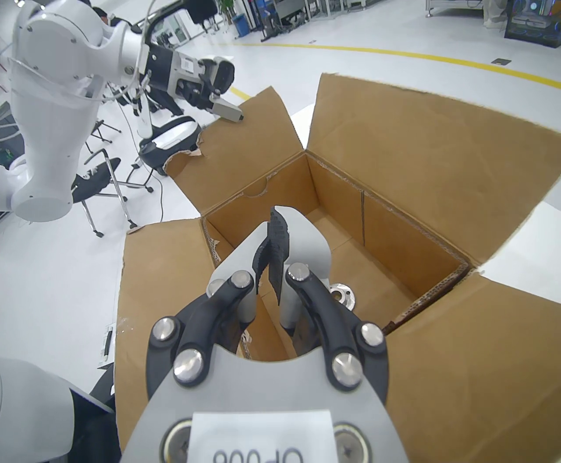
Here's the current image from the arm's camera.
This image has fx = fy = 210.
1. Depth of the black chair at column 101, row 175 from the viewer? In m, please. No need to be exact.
1.71
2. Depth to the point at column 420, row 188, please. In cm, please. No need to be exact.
21
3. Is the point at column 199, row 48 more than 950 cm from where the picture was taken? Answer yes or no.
no
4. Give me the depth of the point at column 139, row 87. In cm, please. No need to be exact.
29
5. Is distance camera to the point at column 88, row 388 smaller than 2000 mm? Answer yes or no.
yes
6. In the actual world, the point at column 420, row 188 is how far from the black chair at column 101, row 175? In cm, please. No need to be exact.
220
